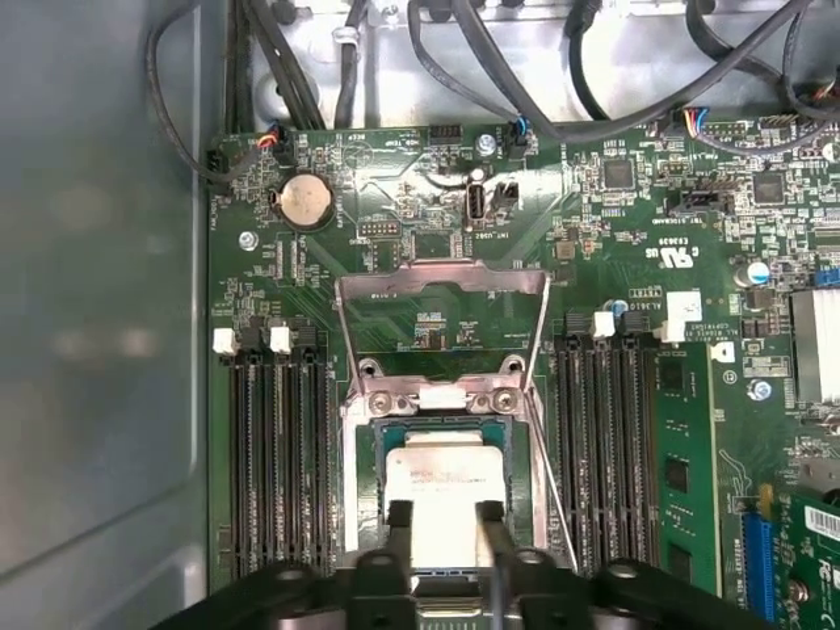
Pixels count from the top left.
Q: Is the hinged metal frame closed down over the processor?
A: No, the frame is swung open, leaving the processor uncovered.
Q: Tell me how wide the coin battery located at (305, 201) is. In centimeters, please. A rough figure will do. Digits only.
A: 2
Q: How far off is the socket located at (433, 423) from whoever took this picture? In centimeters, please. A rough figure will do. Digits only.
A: 19
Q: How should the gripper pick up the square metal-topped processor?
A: Hold it gently by its opposite edges and lift it straight up, without touching the contacts underneath.
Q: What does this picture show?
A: It shows a green computer motherboard inside a metal case, seen from above, with dark gripper fingers reaching toward a processor between two banks of memory slots.
